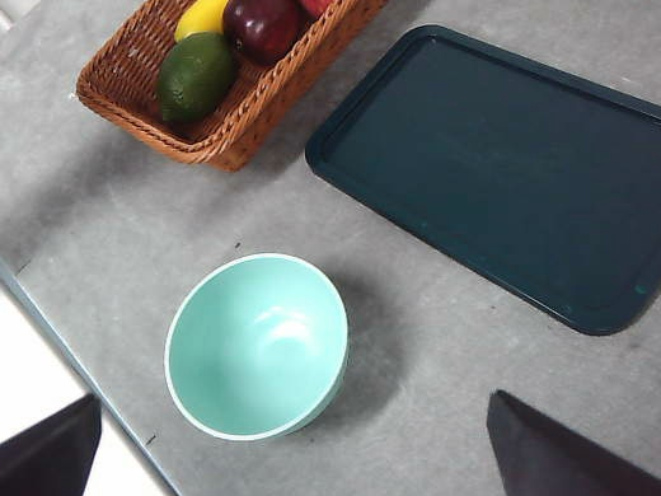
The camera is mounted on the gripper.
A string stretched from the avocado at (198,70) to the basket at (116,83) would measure 4.0 inches.
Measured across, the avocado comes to 2.4 inches.
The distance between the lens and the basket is 20.3 inches.
